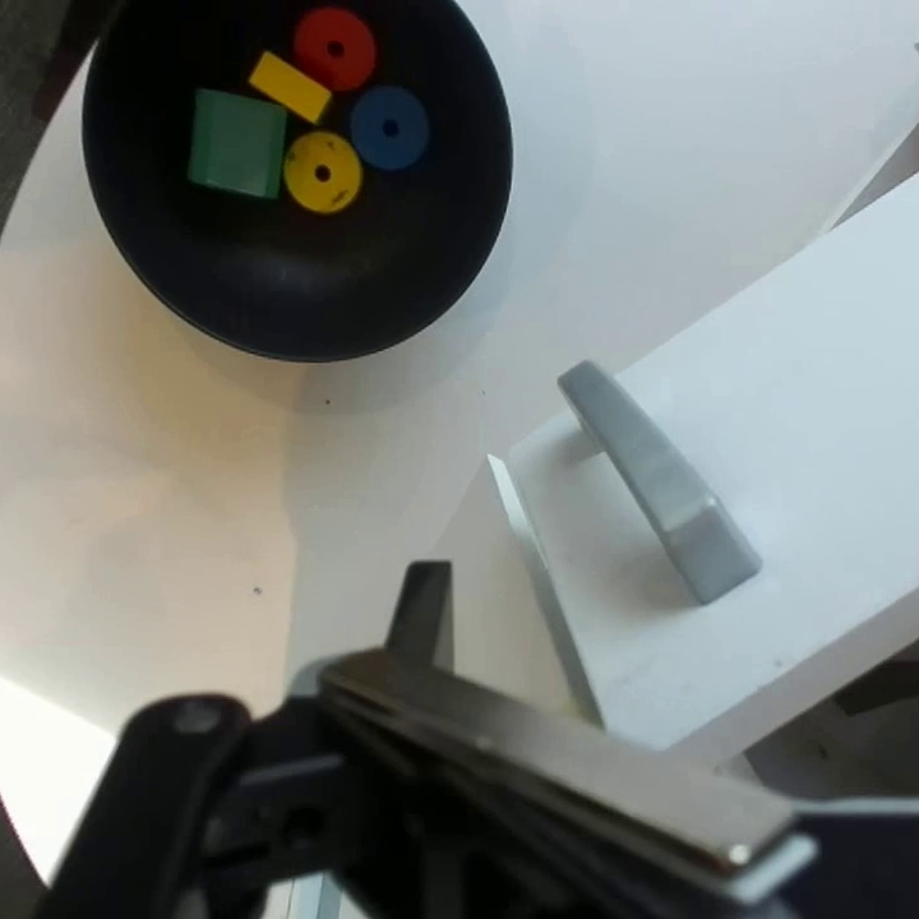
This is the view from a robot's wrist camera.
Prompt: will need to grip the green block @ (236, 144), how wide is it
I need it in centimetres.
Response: 4 cm.

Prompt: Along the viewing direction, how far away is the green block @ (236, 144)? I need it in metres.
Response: 0.40 m.

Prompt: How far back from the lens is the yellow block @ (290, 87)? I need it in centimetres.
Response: 40 cm.

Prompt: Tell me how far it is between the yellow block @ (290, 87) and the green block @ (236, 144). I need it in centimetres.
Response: 3 cm.

